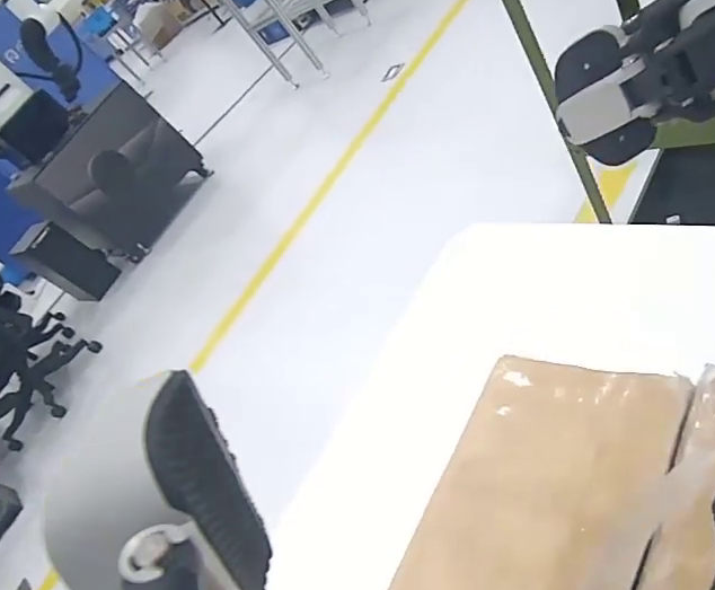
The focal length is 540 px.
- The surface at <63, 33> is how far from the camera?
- roughly 4.289 metres
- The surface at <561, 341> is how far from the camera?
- roughly 0.499 metres
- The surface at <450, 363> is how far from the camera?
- roughly 0.575 metres
